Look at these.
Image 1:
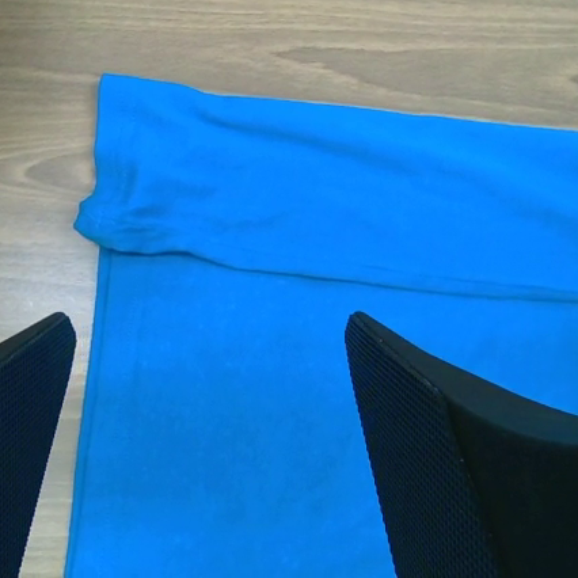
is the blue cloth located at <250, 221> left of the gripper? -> no
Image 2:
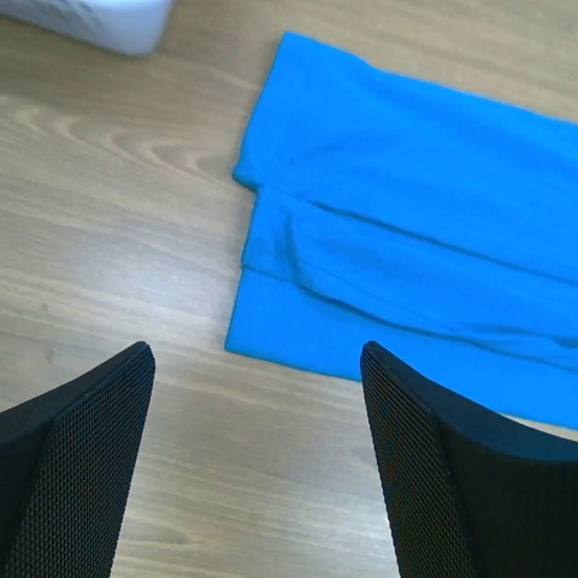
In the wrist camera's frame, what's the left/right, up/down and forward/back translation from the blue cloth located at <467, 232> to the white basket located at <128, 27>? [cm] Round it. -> left 20 centimeters, up 10 centimeters, back 6 centimeters
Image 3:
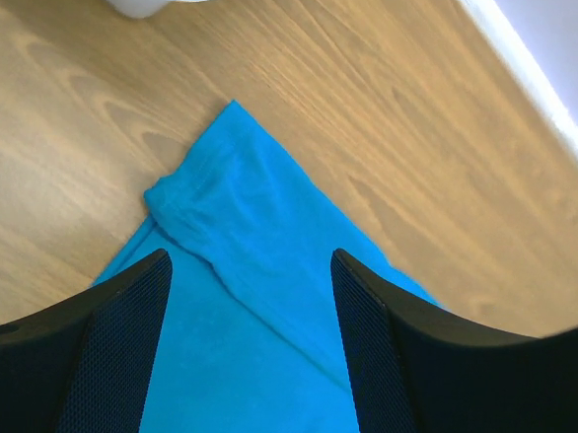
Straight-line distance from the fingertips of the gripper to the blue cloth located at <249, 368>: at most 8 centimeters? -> no
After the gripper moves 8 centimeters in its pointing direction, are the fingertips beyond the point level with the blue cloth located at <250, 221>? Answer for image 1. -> no
